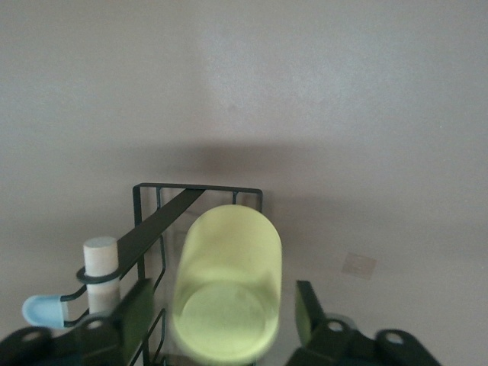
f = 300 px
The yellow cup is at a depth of 16 cm.
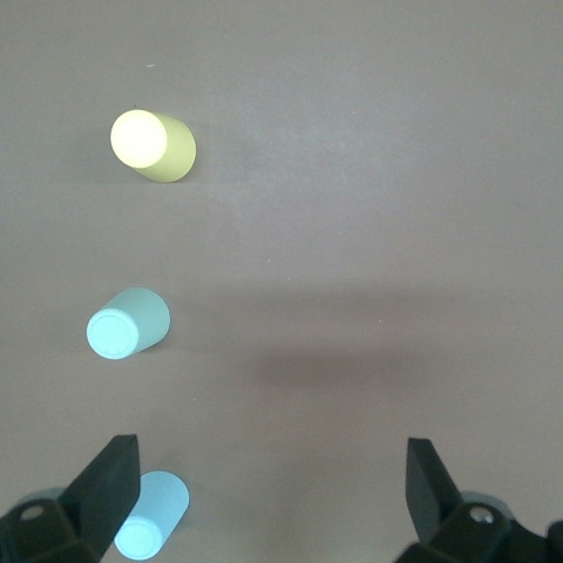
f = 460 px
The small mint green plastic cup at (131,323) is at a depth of 48 cm.
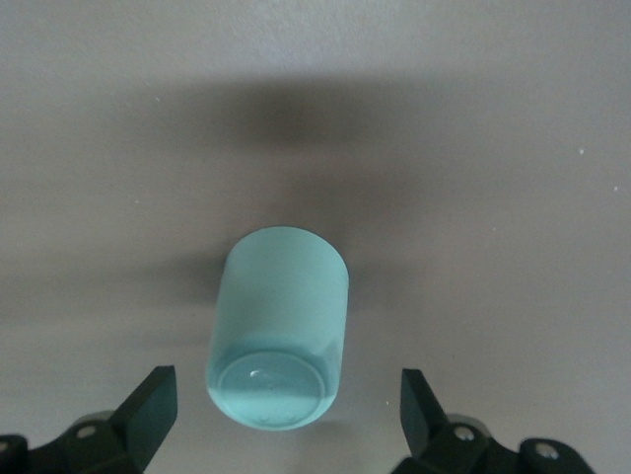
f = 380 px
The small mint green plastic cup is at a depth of 15 cm.
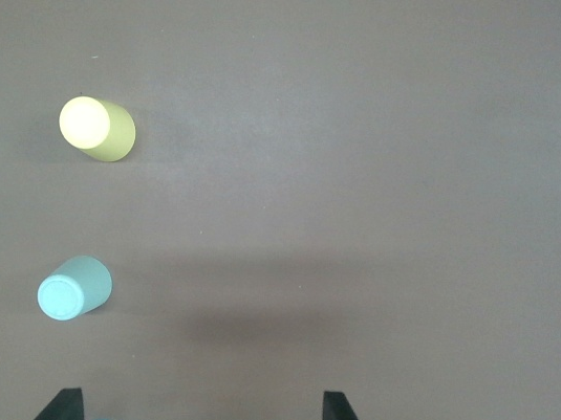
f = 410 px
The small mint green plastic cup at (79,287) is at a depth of 48 cm.
